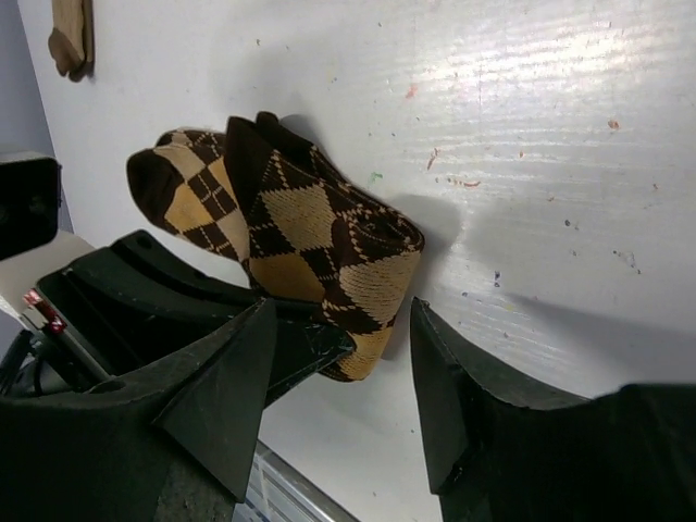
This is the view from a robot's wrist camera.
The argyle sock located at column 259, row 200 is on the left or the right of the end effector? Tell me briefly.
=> Should be left.
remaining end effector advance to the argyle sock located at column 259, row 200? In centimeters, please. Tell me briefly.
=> Looks like 7.7 centimetres.
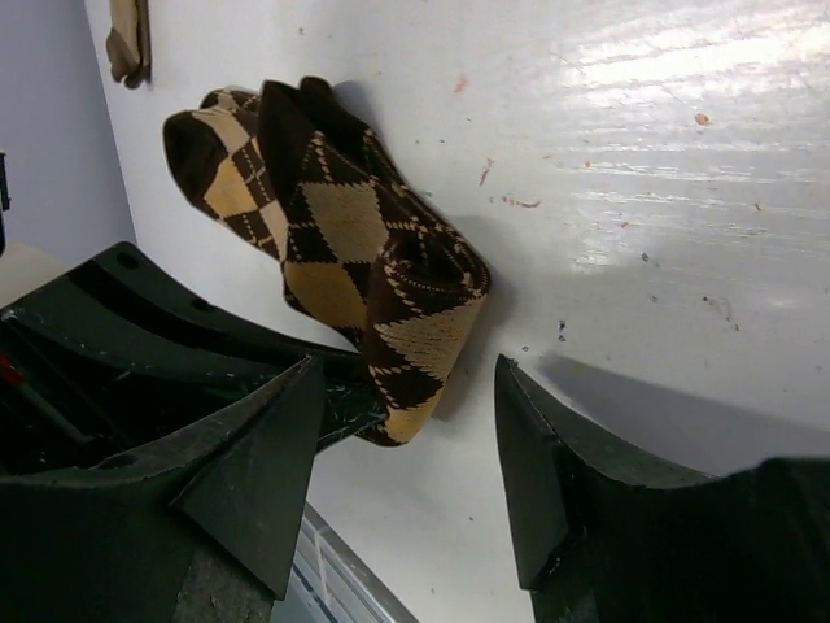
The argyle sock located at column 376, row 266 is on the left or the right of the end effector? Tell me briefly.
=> Should be left.
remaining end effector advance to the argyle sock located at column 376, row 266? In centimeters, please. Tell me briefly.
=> Looks like 3.3 centimetres.
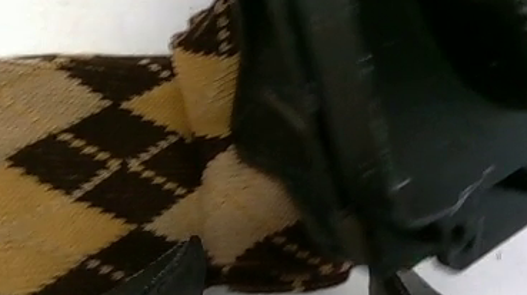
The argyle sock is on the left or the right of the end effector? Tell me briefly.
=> Should be left.
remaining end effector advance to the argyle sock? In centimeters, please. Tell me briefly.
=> Looks like 1.3 centimetres.
